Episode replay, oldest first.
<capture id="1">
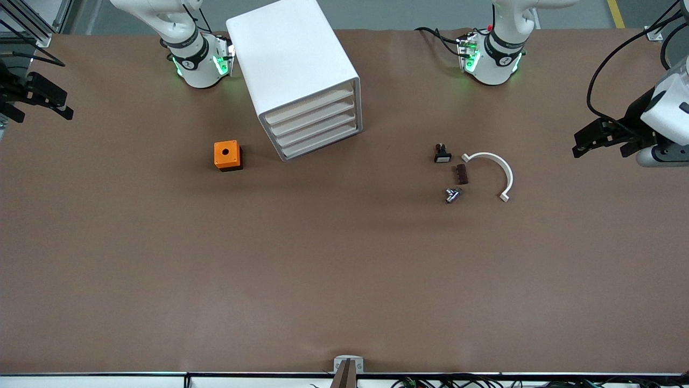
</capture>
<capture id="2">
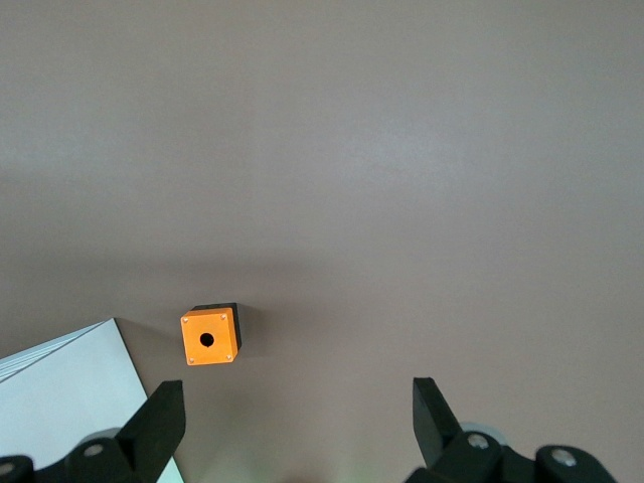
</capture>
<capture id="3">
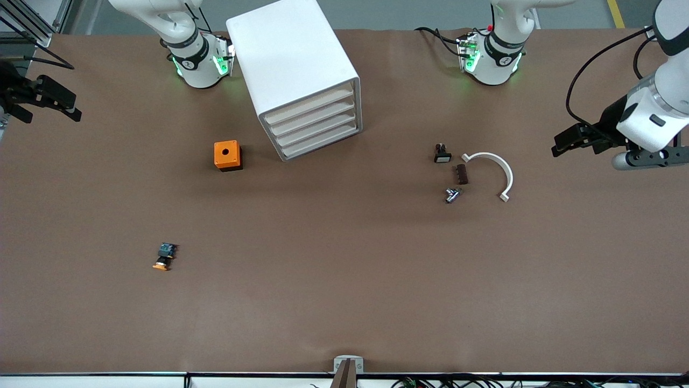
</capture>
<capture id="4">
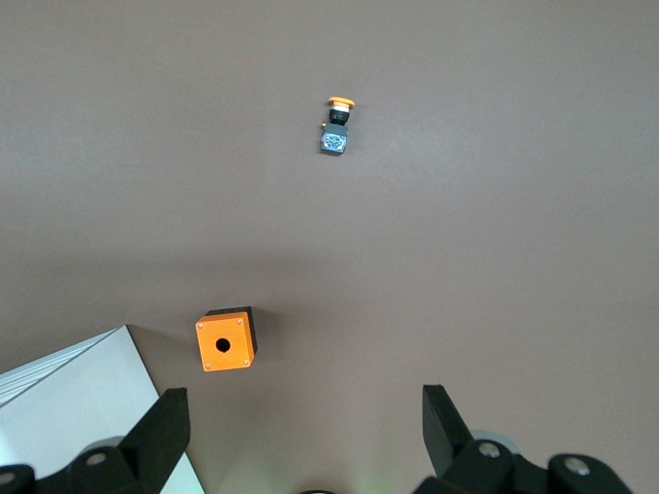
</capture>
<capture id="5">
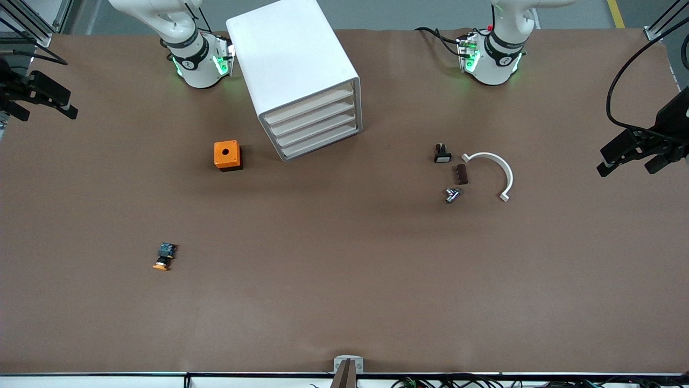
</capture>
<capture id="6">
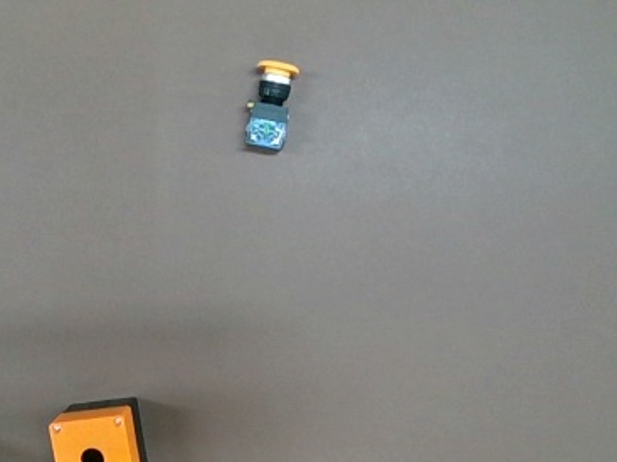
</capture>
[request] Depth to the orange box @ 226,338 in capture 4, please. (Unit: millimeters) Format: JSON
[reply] {"result_mm": 586}
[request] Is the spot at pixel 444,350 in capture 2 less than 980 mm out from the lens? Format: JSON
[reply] {"result": true}
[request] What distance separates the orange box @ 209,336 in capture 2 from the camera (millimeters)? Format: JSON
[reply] {"result_mm": 595}
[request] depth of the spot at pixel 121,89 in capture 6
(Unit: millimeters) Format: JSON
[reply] {"result_mm": 620}
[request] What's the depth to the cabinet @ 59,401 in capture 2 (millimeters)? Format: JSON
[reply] {"result_mm": 475}
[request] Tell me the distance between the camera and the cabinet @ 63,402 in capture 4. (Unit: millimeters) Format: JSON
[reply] {"result_mm": 462}
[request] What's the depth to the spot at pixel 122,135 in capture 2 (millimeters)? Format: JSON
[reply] {"result_mm": 612}
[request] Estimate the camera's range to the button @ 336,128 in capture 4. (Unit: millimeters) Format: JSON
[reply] {"result_mm": 580}
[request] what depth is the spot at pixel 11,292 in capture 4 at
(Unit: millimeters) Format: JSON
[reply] {"result_mm": 643}
